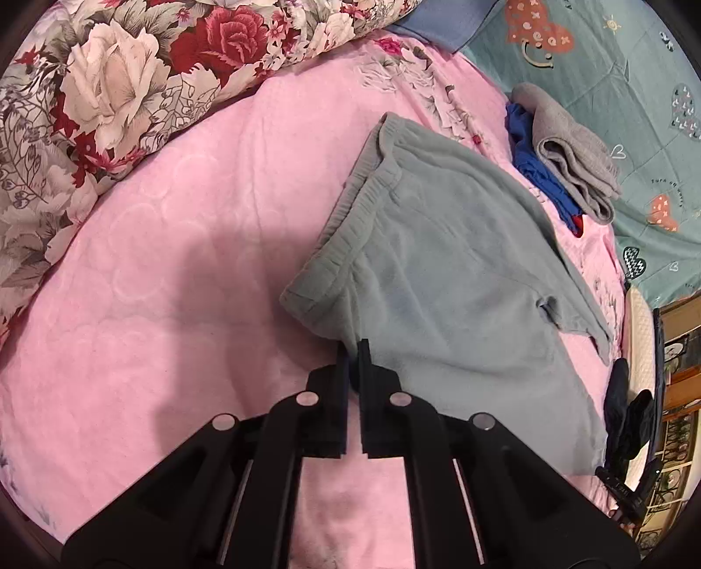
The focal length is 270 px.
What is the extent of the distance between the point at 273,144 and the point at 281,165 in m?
0.020

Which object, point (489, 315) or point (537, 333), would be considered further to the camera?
point (537, 333)

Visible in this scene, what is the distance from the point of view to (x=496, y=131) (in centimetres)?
33.7

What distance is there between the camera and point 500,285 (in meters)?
0.215

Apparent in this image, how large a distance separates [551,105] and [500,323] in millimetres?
378

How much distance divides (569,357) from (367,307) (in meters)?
0.314

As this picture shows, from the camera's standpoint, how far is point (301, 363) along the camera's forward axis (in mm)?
130

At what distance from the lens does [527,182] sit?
322 millimetres

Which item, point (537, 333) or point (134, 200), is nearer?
point (134, 200)

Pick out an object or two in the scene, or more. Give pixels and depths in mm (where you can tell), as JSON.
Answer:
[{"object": "grey pants", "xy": [443, 280], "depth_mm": 190}, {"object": "teal heart-print cover", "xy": [635, 65]}, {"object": "pink bed sheet", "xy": [175, 285], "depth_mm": 118}, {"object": "elastic waistband", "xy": [350, 218], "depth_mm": 165}, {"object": "floral pillow", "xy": [109, 88]}]

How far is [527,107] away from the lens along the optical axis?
0.329m

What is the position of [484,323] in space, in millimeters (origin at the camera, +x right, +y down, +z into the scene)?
(108, 36, 195)

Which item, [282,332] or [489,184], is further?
[489,184]

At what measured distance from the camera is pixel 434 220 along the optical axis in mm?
202

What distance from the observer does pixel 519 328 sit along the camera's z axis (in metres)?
0.214

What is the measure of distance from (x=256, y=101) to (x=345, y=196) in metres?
0.105

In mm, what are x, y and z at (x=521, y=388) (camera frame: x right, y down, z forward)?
(156, 101, 195)

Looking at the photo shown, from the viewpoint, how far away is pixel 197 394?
4.05 inches
